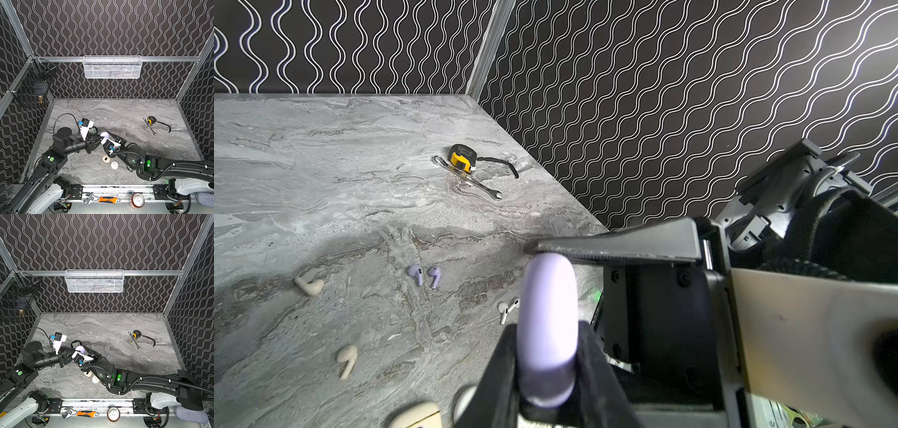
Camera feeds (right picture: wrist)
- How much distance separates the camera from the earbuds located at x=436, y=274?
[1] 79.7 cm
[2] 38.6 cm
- [2]
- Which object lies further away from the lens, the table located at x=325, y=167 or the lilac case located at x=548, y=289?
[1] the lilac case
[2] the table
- [2]
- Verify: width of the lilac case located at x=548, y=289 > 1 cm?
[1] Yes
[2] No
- [1]
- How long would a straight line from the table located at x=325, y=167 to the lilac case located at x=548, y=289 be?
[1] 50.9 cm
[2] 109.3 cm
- [1]
